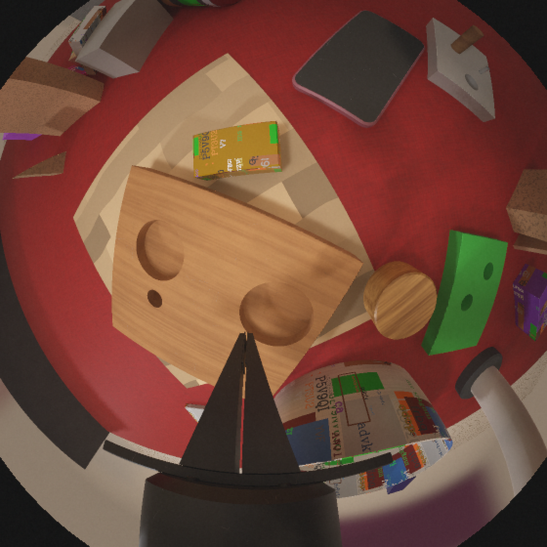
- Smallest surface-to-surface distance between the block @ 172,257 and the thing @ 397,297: 2.1cm
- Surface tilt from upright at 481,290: 90 deg
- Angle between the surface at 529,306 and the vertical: 0 deg
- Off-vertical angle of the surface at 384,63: 90 deg
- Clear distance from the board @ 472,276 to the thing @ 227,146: 15.1cm
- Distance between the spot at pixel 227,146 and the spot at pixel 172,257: 9.3cm
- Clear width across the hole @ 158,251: 4.7cm
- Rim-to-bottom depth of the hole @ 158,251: 1.1cm
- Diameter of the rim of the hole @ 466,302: 1.8cm
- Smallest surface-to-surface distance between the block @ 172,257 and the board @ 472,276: 9.4cm
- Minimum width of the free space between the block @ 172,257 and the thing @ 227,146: 0.5cm
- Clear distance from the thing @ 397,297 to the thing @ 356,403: 4.4cm
